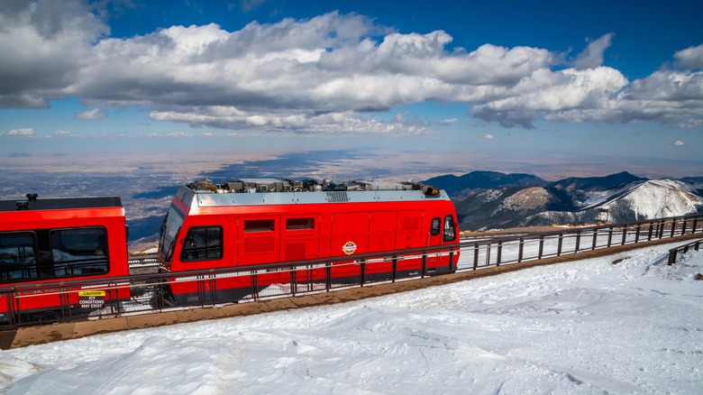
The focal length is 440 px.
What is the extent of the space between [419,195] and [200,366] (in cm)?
1102

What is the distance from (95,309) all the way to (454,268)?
452 inches

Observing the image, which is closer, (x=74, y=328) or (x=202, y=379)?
(x=202, y=379)

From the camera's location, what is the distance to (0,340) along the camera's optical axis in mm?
8609

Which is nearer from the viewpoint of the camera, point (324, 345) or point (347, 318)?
point (324, 345)

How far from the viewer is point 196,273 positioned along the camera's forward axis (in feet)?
33.7

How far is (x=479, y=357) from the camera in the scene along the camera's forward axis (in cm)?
645

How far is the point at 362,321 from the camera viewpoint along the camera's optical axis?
9.01 m

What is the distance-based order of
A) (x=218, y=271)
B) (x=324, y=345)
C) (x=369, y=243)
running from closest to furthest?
(x=324, y=345)
(x=218, y=271)
(x=369, y=243)

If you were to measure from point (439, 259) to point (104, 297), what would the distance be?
10.6 meters

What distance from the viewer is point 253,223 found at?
13.1 m

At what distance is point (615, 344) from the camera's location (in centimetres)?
732

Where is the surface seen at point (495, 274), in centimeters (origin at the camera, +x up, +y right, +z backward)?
(-245, 457, -1402)

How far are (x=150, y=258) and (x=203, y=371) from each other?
1156 cm

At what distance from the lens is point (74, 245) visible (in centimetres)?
1104

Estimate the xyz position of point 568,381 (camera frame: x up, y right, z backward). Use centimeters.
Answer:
(-235, 278, -566)

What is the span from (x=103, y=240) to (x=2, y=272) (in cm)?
217

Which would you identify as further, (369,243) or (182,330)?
(369,243)

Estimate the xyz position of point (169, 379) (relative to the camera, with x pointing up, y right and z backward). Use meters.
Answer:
(-2.38, -2.38, -5.78)

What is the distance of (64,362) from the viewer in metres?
7.18

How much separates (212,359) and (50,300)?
660cm

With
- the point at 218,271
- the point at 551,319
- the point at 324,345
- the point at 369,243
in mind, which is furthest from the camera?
the point at 369,243

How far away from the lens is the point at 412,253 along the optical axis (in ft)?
47.1
